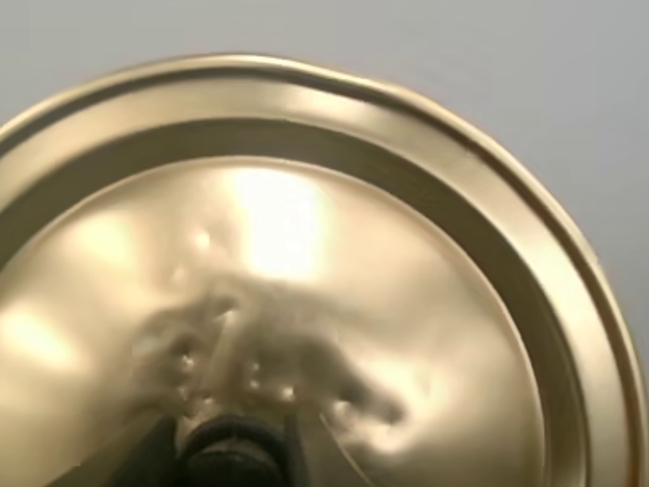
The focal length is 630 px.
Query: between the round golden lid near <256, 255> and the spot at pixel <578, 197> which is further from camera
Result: the spot at pixel <578, 197>
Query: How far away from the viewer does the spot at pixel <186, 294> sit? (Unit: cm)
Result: 13.3 cm
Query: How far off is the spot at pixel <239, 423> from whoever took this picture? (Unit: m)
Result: 0.119 m
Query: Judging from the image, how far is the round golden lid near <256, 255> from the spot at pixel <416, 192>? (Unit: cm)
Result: 3.7 cm
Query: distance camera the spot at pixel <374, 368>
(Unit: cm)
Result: 13.5 cm
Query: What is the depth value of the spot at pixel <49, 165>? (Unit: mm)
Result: 130 mm
